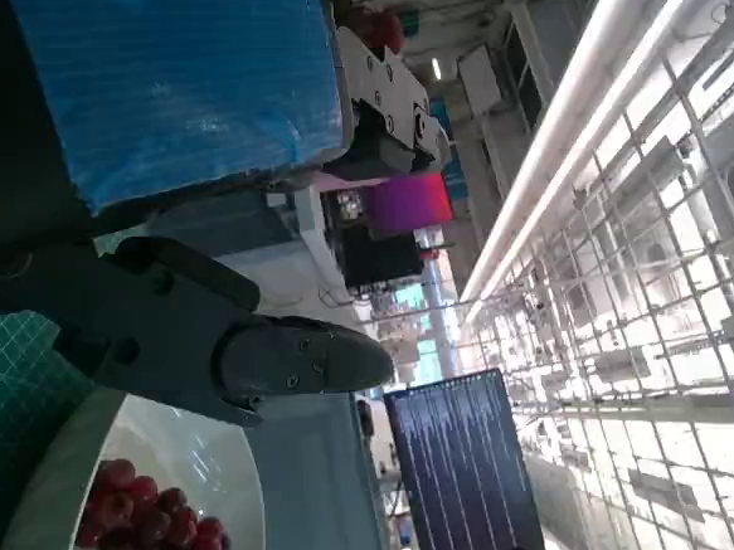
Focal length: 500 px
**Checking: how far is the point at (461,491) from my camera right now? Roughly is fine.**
Approx. 1.3 m

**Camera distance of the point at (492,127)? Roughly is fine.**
Approx. 5.2 m

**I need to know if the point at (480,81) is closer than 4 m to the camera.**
No

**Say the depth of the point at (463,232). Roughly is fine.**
Approx. 5.5 m

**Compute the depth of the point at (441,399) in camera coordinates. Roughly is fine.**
Approx. 1.4 m

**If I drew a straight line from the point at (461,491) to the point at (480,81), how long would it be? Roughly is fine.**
Approx. 4.4 m

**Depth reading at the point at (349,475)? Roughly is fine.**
Approx. 1.2 m

